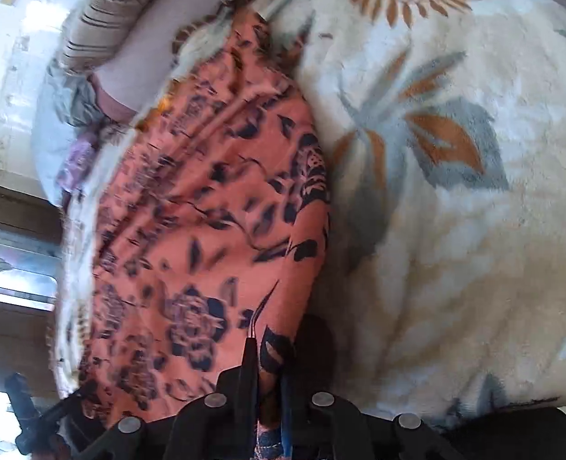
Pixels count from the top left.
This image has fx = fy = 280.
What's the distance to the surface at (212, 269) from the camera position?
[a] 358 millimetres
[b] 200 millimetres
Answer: b
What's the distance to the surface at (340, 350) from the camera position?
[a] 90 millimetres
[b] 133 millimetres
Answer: b
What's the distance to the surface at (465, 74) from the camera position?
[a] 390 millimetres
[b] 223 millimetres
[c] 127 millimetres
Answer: c
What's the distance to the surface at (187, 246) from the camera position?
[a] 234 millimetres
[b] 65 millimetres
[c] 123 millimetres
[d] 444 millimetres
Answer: a
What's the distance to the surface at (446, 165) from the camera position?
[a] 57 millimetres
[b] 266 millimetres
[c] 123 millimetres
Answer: c
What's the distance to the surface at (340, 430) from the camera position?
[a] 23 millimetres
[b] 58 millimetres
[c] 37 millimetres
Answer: b
